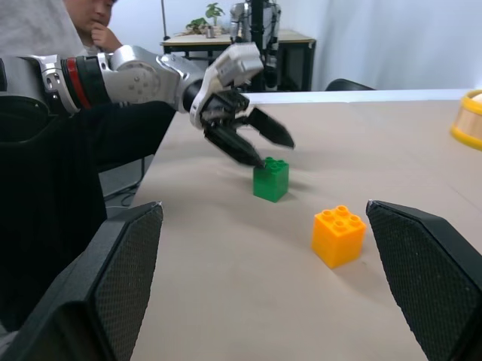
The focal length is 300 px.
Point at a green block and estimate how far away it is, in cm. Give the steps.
Location: (269, 180)
Opposite edges: (269, 200), (271, 158)
Size in pixels = sqrt((271 - 269)^2 + (200 - 158)^2) = 42 px
True size: about 4.6 cm
Depth = focal length * true size / size in pixels = 300 * 4.6 / 42 = 32.9 cm
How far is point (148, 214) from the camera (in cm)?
8.6
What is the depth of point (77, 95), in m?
0.329
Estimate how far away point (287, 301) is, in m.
0.215
